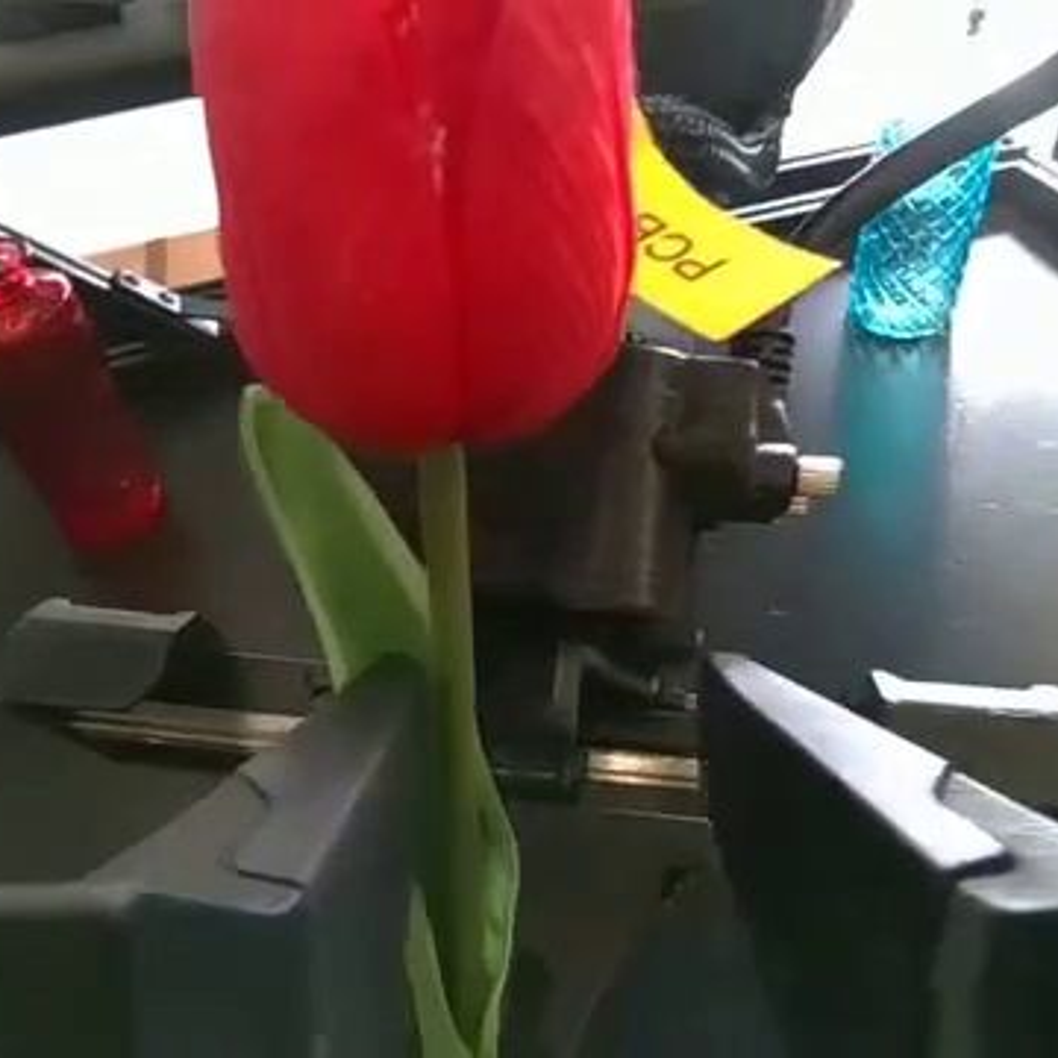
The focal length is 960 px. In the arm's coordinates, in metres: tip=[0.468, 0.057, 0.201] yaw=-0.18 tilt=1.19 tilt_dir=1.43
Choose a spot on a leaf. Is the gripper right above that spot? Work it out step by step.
Leaf: pixel (371, 636)
Spot straight below the gripper: (584, 689)
Error right in the picture: about -0.022 m
Error up in the picture: about 0.000 m
Picture right, in the arm's axes = (cos(yaw), sin(yaw)) = (cos(-0.18), sin(-0.18)) = (0.984, -0.179)
Picture up, in the arm's axes = (-sin(yaw), cos(yaw)) = (0.179, 0.984)
Move = error right * picture right + error up * picture up = -0.022 * (0.984, -0.179) + 0.000 * (0.179, 0.984) = (-0.022, 0.004) m
New position = tip + move = (0.468, 0.057) + (-0.022, 0.004) = (0.446, 0.061) m
Distance to move = sqrt((-0.022)^2 + 0.004^2) = 0.022 m
Lined up (within 0.02 m)? 0.022 >= 0.02, so no
